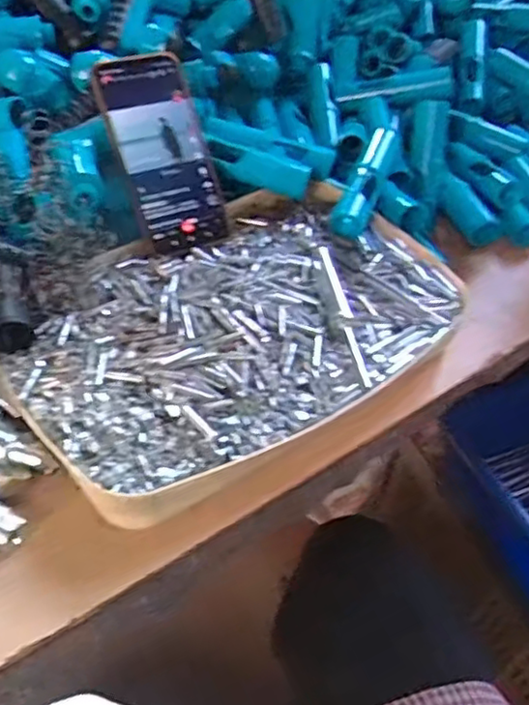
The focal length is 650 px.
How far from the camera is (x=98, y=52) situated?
591mm

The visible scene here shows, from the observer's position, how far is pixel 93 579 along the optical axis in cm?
39.1

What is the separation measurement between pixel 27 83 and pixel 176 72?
5.56 inches

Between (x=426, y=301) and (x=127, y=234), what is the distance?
255 millimetres

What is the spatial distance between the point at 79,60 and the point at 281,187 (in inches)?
8.89

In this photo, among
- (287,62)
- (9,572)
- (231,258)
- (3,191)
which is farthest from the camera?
(287,62)

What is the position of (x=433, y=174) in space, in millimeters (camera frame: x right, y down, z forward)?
(160, -169, 622)

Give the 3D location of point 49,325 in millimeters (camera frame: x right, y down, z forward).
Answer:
(-156, -20, 465)

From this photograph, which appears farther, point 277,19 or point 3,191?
point 277,19

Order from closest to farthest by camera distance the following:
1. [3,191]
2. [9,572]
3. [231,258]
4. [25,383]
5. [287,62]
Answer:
[9,572]
[25,383]
[3,191]
[231,258]
[287,62]

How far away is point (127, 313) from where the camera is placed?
18.67 inches

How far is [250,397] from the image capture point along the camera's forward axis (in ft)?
1.429

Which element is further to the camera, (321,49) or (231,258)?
(321,49)

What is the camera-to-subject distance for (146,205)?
53.2 cm

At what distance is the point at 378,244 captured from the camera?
558 mm

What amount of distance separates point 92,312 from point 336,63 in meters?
0.453

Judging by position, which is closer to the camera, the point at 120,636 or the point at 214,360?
the point at 120,636

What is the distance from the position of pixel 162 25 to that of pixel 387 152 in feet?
0.885

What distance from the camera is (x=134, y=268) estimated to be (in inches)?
20.19

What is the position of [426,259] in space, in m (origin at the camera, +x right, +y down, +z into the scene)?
(0.134, -0.077, 0.543)

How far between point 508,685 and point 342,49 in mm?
759

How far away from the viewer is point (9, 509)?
406 mm

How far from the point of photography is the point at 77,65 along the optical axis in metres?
0.589
